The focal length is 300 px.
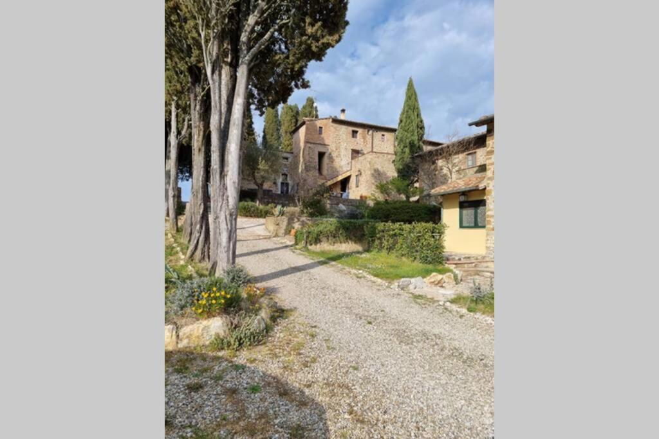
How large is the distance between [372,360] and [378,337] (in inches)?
32.3

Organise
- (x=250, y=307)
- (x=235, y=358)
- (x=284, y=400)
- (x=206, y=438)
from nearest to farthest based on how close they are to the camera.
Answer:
(x=206, y=438) < (x=284, y=400) < (x=235, y=358) < (x=250, y=307)

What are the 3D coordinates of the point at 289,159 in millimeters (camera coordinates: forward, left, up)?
(35875, 4697, 7102)

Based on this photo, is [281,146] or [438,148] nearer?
[438,148]

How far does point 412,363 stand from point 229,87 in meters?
7.52

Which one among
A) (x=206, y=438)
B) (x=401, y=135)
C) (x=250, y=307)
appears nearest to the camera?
(x=206, y=438)

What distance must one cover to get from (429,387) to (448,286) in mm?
4953

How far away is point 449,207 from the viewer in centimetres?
1460

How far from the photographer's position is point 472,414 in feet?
10.0

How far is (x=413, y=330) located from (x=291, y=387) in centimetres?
260

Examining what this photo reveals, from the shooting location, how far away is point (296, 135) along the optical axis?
35.0m

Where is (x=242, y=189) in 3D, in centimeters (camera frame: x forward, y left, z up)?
(3114, 898, 312)

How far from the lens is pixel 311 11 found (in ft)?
25.3

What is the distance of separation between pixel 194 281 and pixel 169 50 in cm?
774

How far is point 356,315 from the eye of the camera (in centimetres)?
591

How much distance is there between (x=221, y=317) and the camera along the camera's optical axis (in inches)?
180

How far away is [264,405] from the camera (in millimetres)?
3102

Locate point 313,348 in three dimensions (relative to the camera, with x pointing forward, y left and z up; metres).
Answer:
(4.43, 0.23, -1.90)

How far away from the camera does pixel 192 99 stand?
10.4 meters

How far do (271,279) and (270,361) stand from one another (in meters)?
4.51

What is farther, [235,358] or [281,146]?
[281,146]

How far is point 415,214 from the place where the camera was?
1638 cm

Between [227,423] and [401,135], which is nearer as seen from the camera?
[227,423]
